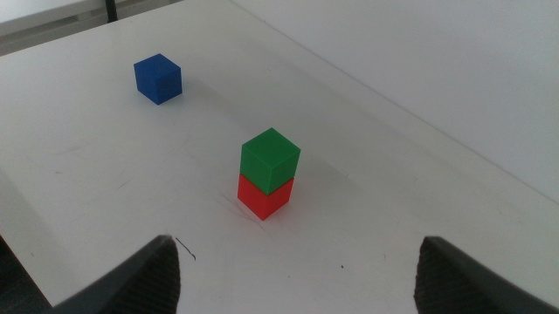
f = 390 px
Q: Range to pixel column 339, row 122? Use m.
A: 0.663 m
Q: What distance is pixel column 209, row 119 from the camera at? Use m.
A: 0.623 m
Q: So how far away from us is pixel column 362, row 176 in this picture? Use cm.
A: 58.7 cm
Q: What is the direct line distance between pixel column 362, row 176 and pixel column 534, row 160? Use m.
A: 0.266 m
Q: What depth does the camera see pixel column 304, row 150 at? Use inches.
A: 23.9 in
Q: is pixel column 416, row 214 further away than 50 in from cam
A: no
